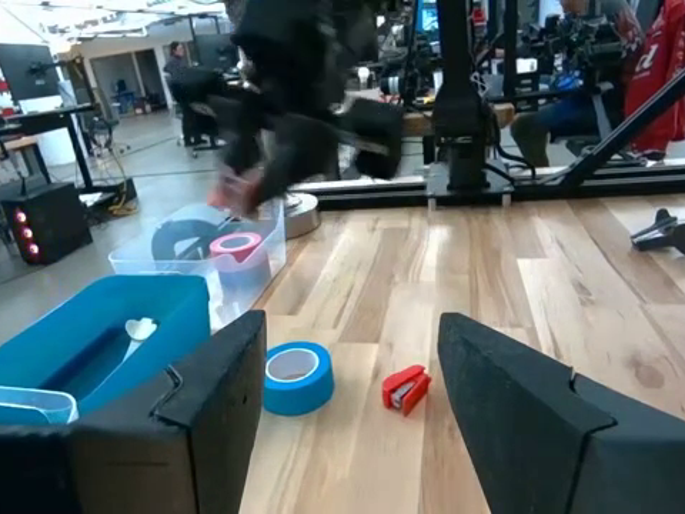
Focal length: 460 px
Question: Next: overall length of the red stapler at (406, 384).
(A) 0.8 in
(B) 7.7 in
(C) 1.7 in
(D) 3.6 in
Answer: C

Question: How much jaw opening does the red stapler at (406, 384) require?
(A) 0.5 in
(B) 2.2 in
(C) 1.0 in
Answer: C

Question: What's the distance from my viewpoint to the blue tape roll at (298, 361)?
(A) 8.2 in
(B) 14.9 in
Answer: B

